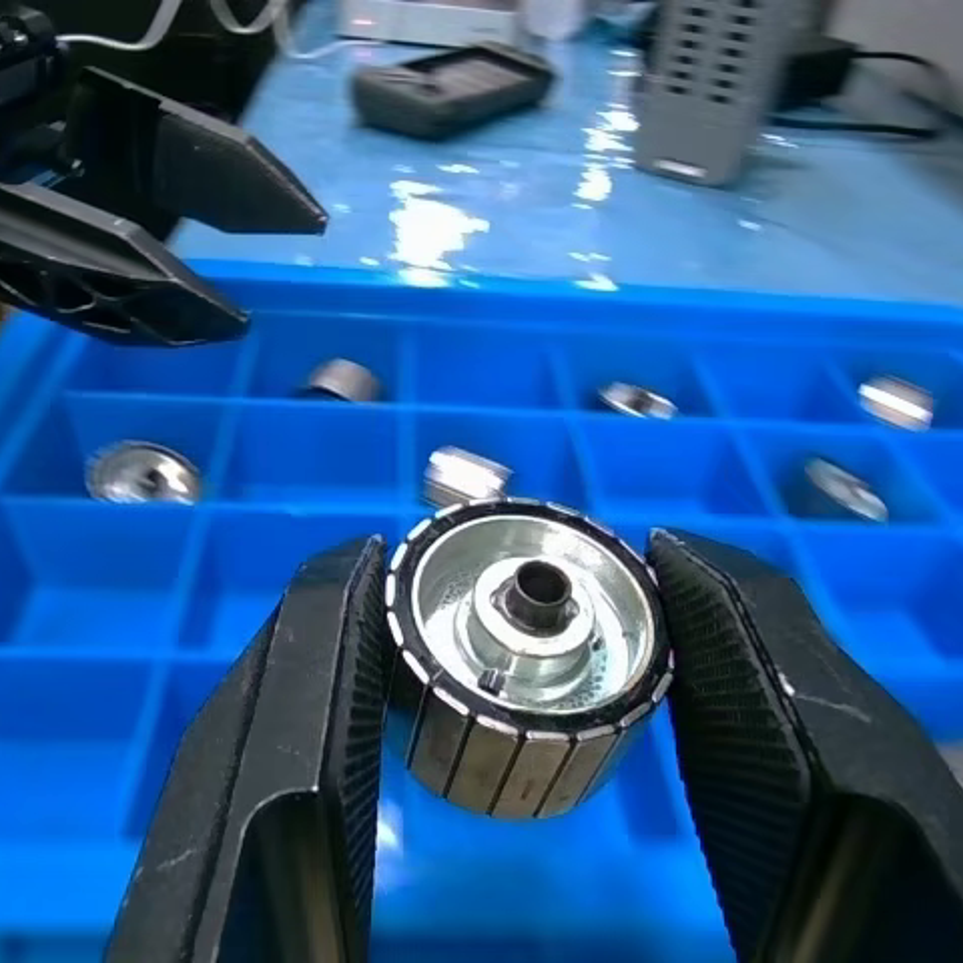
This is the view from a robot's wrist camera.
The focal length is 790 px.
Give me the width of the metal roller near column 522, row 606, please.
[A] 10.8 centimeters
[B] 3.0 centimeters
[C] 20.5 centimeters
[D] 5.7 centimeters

[B] 3.0 centimeters

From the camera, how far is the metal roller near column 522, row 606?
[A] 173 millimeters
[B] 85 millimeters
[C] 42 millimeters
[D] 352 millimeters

[B] 85 millimeters

